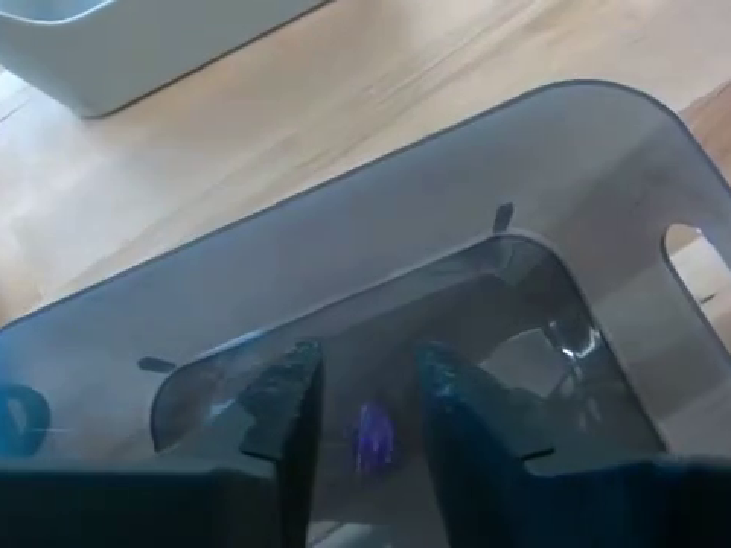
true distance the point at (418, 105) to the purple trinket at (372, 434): 5.4 inches
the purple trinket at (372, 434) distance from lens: 7.1 inches
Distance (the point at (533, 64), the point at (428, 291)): 4.3 inches
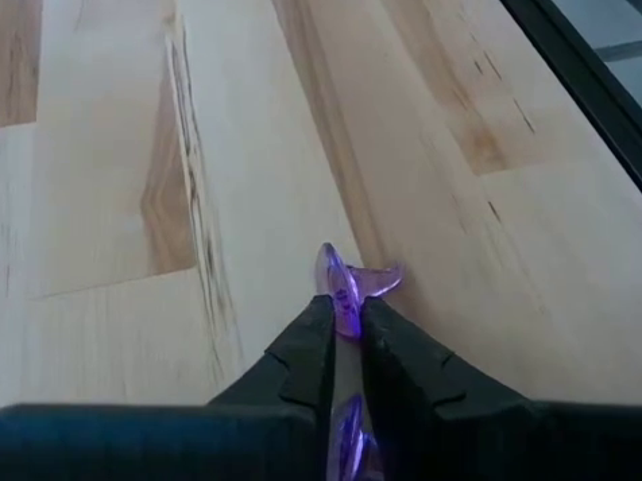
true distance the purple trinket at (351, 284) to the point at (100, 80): 4.3 inches
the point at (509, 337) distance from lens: 4.4 inches
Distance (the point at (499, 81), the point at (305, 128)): 2.9 inches
